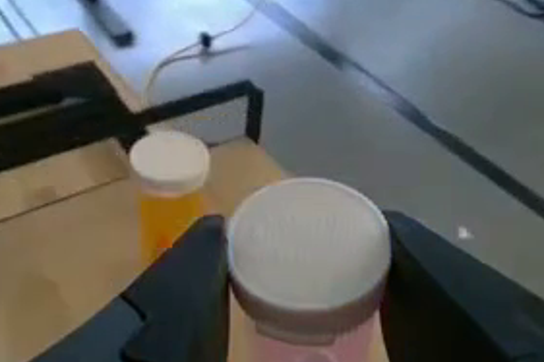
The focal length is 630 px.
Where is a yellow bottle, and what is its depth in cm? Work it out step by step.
Pixel: (167, 153)
Edges: (141, 199), (202, 191)
Apparent span = √((202 - 141)² + (199 - 191)²) = 62 px
Real span ≈ 2.1 cm
Distance from the camera = focal length · real span / apparent span = 630 · 2.1 / 62 = 21.3 cm
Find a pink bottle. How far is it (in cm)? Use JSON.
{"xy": [308, 229], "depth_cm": 9.4}
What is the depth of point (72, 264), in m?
0.245
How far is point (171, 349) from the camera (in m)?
0.063
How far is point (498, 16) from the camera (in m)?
2.770
